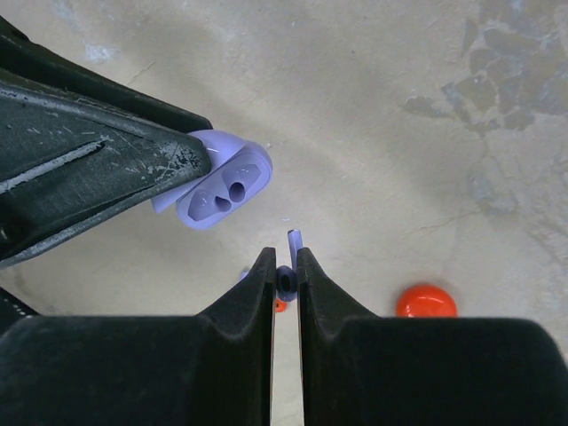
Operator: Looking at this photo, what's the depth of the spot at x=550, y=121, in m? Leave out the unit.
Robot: 0.248
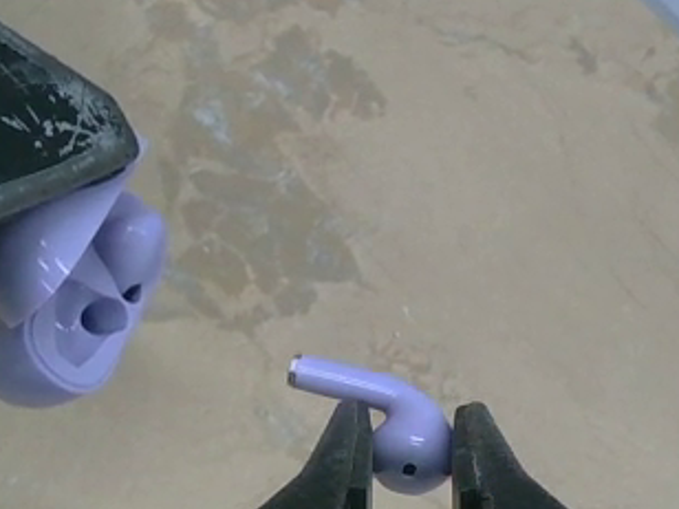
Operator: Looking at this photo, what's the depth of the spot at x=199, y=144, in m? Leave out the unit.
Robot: 0.372
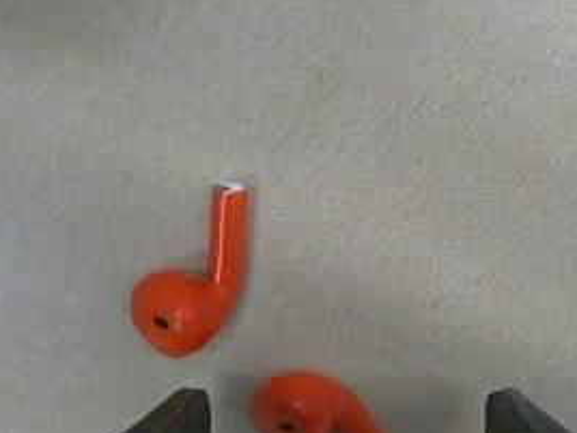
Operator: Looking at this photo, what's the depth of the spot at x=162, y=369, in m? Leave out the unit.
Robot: 0.160
